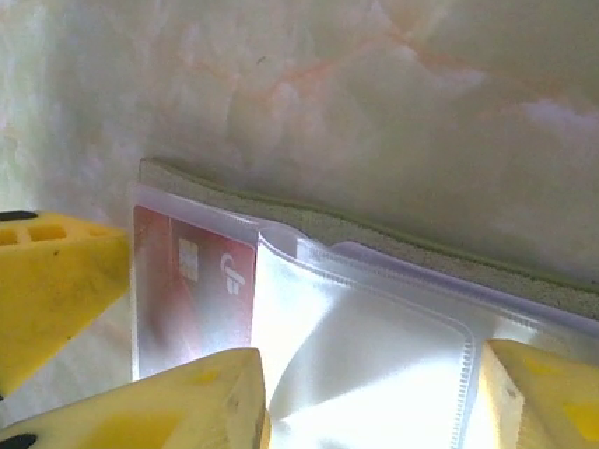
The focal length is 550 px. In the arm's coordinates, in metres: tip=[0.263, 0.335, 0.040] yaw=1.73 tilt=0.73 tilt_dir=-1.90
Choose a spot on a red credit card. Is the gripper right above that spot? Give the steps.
Red credit card: pixel (195, 274)
Going straight down, the gripper lands at: (434, 330)
Offset right in the picture ≈ -0.075 m
Offset up in the picture ≈ -0.001 m
Picture right, in the arm's axes = (cos(yaw), sin(yaw)) = (cos(1.73), sin(1.73)) = (-0.159, 0.987)
Picture up, in the arm's axes = (-sin(yaw), cos(yaw)) = (-0.987, -0.159)
Move = offset right × picture right + offset up × picture up = -0.075 × (-0.159, 0.987) + (-0.001) × (-0.987, -0.159) = (0.013, -0.074) m
Target = tip + move = (0.263, 0.335) + (0.013, -0.074) = (0.276, 0.261) m
Distance to move = √(0.013² + (-0.074)²) = 0.075 m
Lined up (within 0.02 m)? 0.075 ≥ 0.02, so no
